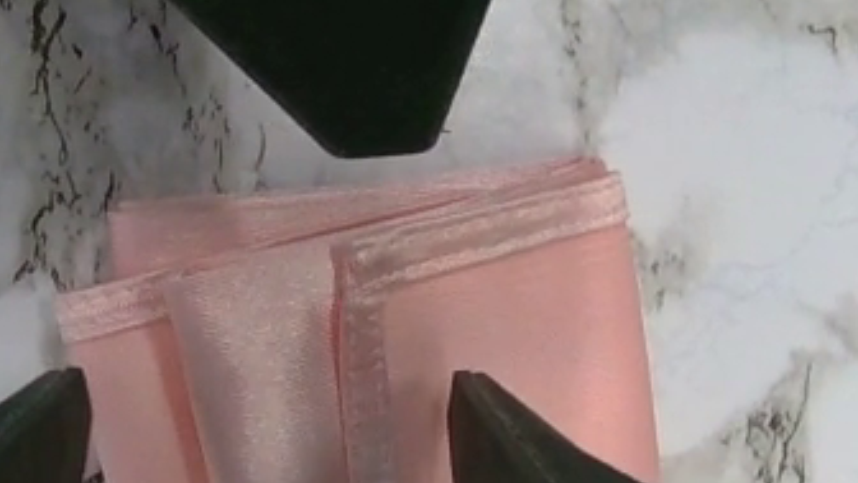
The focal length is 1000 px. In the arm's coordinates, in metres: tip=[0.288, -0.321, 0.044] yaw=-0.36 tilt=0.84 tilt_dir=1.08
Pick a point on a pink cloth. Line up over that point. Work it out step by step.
Pink cloth: pixel (277, 341)
Spot straight below the gripper: (259, 396)
Gap right in the image ≈ 0.002 m
Gap up in the image ≈ 0.008 m
Image right, in the arm's axes = (cos(yaw), sin(yaw)) = (cos(-0.36), sin(-0.36)) = (0.936, -0.352)
Image up, in the arm's axes = (-sin(yaw), cos(yaw)) = (0.352, 0.936)
Move = gap right × image right + gap up × image up = 0.002 × (0.936, -0.352) + 0.008 × (0.352, 0.936) = (0.005, 0.007) m
Goal = tip + move = (0.288, -0.321) + (0.005, 0.007) = (0.293, -0.314) m
Length of the move = √(0.005² + 0.007²) = 0.009 m
Lined up to begin with (within 0.02 m)? 0.009 < 0.02, so yes
